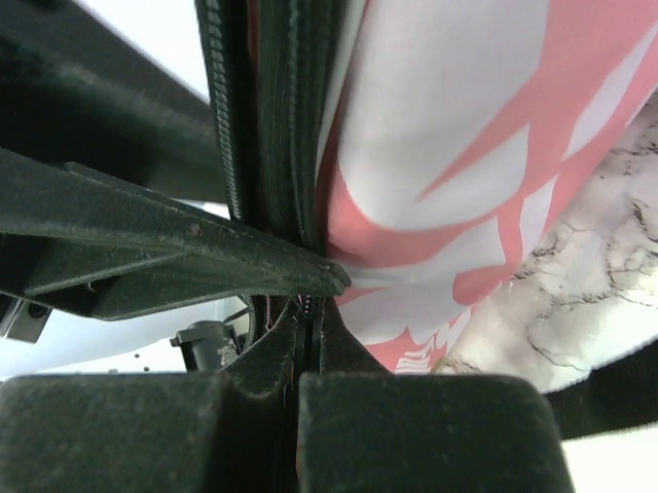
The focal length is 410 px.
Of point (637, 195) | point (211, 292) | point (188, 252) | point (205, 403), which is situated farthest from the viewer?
point (637, 195)

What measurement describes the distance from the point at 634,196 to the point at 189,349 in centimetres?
41.1

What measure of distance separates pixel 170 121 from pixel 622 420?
0.249 meters

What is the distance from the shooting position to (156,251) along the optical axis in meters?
0.090

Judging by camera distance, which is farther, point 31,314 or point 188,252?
point 31,314

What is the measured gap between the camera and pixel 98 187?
3.09 inches

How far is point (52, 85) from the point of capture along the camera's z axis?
0.082m

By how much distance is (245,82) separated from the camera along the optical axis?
7.6 cm

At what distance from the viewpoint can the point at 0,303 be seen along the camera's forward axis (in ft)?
0.368

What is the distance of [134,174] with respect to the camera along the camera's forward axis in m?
0.107

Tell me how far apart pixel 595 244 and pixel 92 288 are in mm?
227

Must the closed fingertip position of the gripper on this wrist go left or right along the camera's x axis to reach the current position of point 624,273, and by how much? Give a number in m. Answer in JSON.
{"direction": "right", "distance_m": 0.151}

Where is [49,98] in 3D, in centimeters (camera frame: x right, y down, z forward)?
(-6.0, -3.2, 8.5)

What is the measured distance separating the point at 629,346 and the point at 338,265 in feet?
0.604

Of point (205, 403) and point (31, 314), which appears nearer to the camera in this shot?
point (205, 403)

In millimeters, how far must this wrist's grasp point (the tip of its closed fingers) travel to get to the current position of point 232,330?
366

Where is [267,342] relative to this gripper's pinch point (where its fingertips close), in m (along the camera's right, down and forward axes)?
(-0.009, 0.003, -0.053)

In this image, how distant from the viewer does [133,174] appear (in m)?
0.107

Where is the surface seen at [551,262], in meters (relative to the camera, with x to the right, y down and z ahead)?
(0.125, 0.008, 0.229)

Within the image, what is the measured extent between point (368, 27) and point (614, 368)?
0.221 metres

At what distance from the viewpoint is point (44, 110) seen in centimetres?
8.9

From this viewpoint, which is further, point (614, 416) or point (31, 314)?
point (614, 416)

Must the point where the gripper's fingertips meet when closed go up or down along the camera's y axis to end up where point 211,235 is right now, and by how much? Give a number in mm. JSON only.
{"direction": "up", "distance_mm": 22}

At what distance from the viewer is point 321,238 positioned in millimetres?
108

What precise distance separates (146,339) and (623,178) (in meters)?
0.434

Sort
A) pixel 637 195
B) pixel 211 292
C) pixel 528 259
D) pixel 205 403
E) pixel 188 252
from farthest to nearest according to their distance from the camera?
pixel 528 259 → pixel 637 195 → pixel 211 292 → pixel 188 252 → pixel 205 403

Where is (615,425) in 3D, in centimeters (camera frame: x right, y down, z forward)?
(14.9, 9.3, 20.9)
